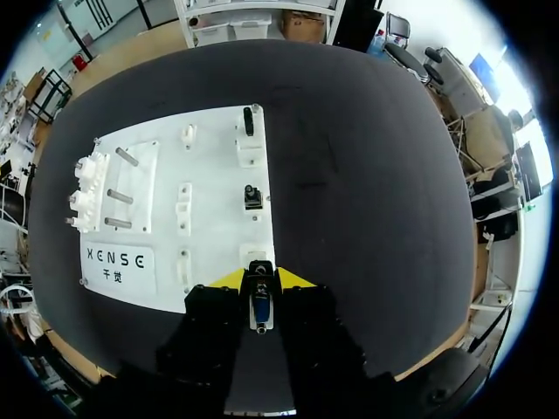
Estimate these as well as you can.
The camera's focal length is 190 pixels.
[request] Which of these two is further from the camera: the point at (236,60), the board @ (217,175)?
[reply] The point at (236,60).
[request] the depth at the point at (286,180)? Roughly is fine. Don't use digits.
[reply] Two hundred nine millimetres.
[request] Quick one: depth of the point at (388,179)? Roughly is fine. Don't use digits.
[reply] Two hundred eighteen millimetres.
